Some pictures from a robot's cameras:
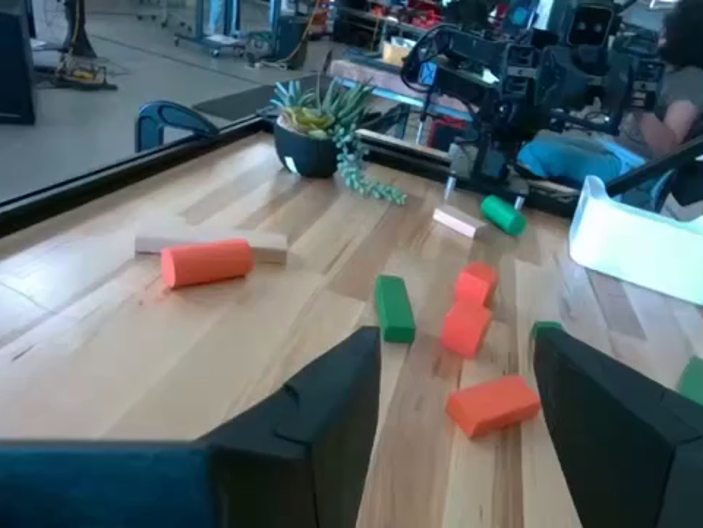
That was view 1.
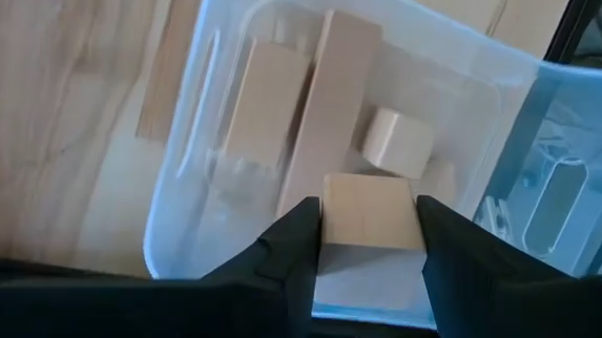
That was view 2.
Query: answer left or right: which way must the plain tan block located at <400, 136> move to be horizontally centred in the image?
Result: Left.
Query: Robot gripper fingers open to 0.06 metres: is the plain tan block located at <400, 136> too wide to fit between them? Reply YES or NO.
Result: NO.
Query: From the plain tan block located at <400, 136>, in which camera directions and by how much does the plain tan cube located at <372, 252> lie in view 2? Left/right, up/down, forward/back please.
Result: Left by 0.024 metres; down by 0.036 metres; back by 0.090 metres.
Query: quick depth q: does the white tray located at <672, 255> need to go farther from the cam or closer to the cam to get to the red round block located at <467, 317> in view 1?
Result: Closer.
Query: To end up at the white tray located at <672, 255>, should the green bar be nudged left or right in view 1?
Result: Right.
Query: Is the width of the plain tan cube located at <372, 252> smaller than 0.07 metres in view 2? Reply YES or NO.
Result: YES.
